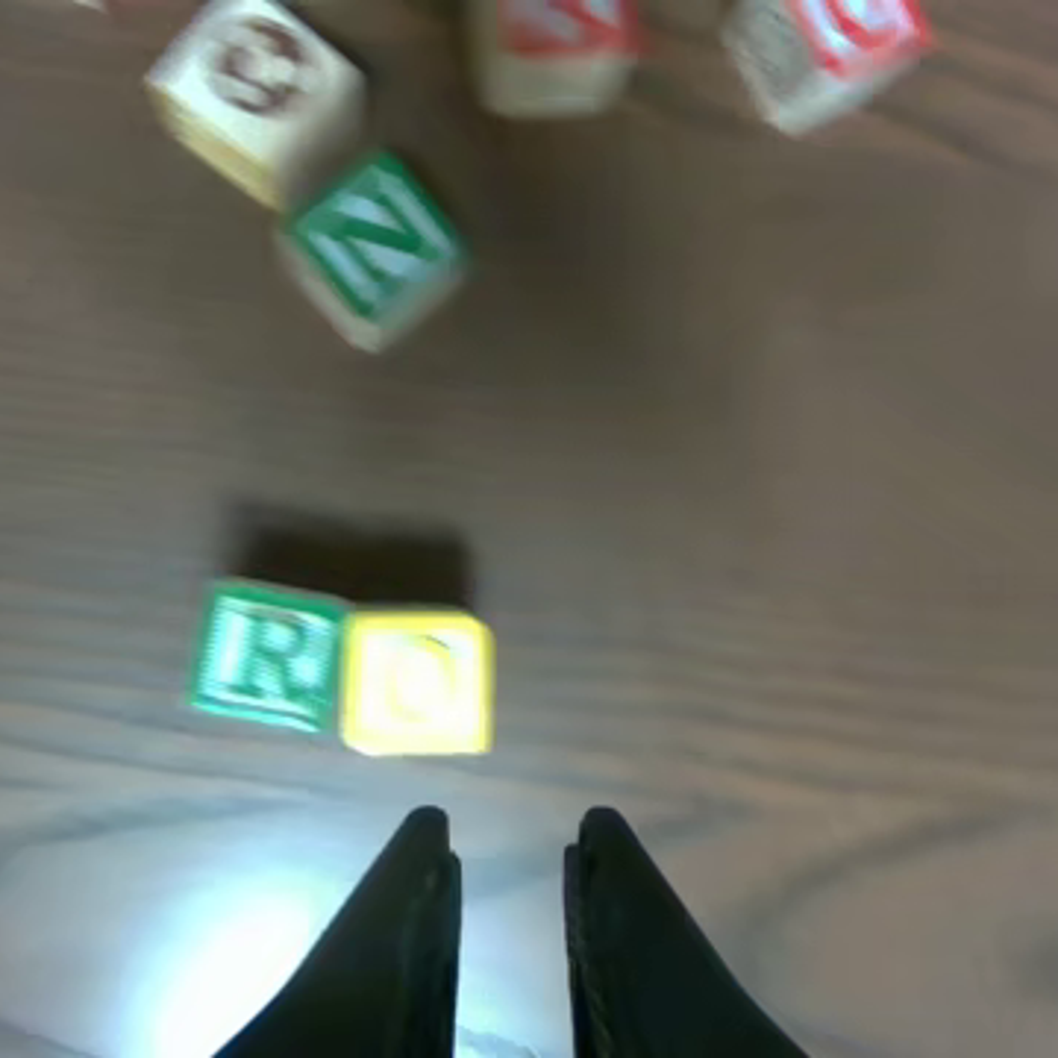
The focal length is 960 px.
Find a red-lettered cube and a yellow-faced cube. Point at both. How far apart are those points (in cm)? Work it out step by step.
Red-lettered cube: at (821, 48), depth ~ 22.6 cm
Yellow-faced cube: at (415, 695), depth ~ 20.9 cm
Difference across the image ~ 17.8 cm
Depth difference = 22.6 - 20.9 = 1.7 cm
Distance = sqrt(difference across the image**2 + depth difference**2) = sqrt(17.8**2 + 1.7**2) = 17.9 cm
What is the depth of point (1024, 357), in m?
0.267
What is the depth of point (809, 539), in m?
0.256
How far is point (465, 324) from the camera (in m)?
0.241
